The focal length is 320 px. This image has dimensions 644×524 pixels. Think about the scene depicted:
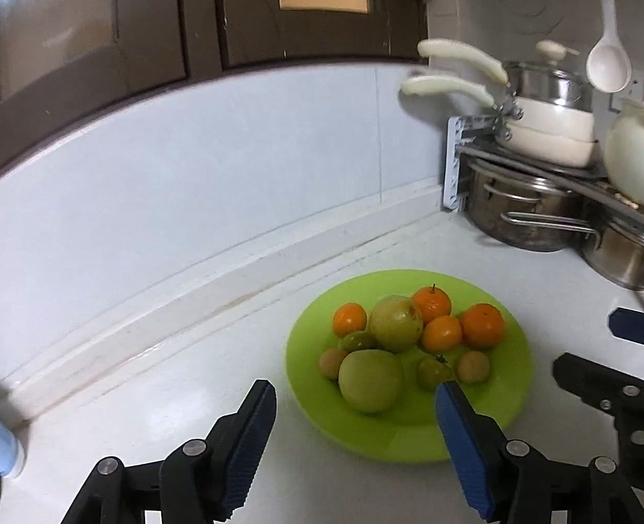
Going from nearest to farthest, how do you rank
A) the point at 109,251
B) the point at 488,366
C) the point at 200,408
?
the point at 488,366 < the point at 200,408 < the point at 109,251

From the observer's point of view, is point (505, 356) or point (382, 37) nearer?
point (505, 356)

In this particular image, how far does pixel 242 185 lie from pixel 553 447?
0.39 m

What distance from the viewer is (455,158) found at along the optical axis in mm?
451

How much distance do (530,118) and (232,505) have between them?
482 millimetres

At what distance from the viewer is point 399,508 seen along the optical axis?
161 millimetres

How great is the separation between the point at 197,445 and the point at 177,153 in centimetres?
28.3

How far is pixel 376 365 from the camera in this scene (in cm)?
21.2

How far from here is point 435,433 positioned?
19.4 centimetres

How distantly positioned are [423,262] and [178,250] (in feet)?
0.98

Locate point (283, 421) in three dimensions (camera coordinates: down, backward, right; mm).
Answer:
(127, -234, -34)

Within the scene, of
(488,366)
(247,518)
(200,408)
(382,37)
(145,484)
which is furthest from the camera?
(382,37)

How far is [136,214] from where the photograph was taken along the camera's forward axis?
0.917ft

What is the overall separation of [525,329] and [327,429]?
0.23 m

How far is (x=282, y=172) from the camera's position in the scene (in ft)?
1.17

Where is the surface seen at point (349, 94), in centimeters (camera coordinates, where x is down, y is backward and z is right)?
(-20.8, -35.5, 2.8)

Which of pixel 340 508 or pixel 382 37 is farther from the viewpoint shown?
pixel 382 37

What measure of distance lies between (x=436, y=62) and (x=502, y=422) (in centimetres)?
55.4

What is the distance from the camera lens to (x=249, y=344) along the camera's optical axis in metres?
0.31

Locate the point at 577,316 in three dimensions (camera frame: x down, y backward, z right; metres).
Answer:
(0.054, -0.277, 0.294)

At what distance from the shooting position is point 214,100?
278 mm

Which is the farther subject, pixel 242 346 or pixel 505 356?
pixel 242 346

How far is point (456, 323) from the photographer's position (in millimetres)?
256
